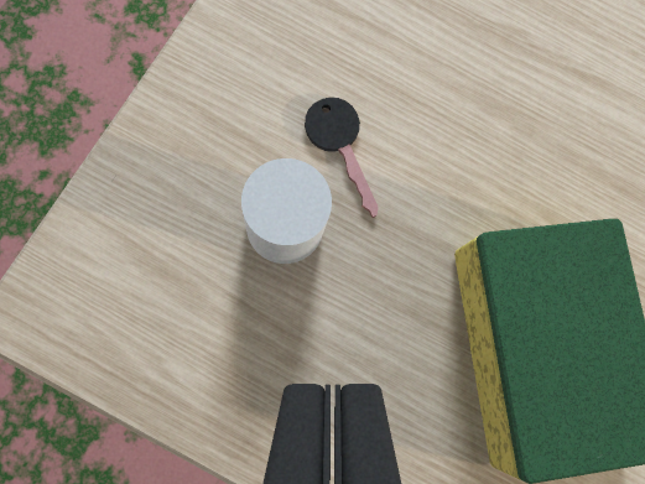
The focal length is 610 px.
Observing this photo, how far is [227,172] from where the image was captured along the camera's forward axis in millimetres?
267

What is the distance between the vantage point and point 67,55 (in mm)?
1096

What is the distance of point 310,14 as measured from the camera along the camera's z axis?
285 millimetres

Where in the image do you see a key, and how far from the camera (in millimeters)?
(339, 138), 270 millimeters

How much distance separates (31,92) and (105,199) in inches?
37.32

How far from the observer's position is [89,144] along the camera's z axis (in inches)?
42.03

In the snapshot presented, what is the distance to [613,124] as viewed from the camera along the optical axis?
28.6cm

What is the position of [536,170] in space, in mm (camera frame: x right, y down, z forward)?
(99, -33, 278)

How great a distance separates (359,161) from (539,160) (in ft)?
0.28

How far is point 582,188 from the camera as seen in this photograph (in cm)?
27.8

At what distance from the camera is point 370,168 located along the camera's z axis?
0.893 ft

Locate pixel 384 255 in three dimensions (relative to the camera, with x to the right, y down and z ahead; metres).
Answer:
(0.027, 0.006, 0.265)

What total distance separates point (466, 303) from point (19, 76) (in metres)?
1.06

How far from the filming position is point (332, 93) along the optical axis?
278mm

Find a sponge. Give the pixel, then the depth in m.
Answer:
(561, 352), 0.225 m

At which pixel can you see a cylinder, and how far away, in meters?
(285, 209), 0.223 meters

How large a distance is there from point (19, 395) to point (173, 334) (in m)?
0.86
